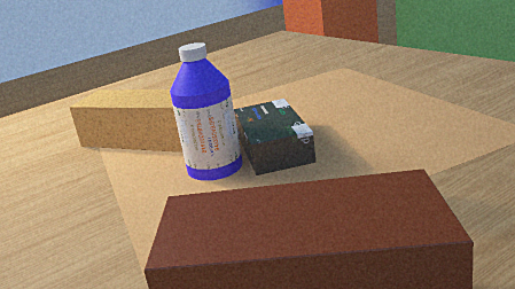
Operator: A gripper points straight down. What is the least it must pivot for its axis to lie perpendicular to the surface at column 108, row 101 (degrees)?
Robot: 1
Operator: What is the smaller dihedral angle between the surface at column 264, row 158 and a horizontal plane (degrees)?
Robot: 90
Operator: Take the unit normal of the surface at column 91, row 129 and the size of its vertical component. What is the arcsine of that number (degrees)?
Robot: 0
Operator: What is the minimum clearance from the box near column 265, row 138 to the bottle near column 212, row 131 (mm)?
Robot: 8
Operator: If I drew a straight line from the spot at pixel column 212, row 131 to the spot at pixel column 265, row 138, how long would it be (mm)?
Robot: 60
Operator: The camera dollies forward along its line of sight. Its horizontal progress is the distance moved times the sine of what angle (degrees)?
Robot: 65
